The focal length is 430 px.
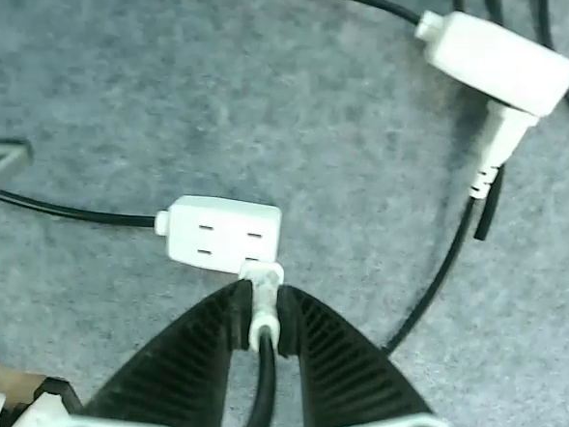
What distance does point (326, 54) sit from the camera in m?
0.180

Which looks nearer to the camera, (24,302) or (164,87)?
(164,87)

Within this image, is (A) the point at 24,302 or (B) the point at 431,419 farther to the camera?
(A) the point at 24,302

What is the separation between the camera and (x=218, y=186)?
0.204 meters

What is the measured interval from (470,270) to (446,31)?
114 millimetres

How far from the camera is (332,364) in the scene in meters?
0.096

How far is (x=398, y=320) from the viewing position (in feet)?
0.729

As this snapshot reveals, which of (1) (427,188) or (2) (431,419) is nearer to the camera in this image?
(2) (431,419)

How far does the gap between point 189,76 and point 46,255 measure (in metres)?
0.117

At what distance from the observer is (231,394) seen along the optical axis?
24.5 centimetres

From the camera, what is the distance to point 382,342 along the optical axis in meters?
0.228

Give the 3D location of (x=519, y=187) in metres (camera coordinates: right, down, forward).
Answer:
(0.106, -0.012, 0.194)

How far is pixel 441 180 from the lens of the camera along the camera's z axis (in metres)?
0.195

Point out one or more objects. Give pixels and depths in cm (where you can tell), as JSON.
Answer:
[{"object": "white outlet socket", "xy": [221, 235], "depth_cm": 19.3}, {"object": "black cord", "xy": [262, 390]}, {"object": "white two-prong plug", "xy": [262, 304], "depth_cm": 12.6}]

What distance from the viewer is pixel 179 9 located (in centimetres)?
17.8

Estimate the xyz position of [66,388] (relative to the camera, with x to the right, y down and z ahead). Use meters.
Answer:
(-0.123, 0.099, 0.250)

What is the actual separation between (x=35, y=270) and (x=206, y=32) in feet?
0.482

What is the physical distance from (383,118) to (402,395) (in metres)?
0.129
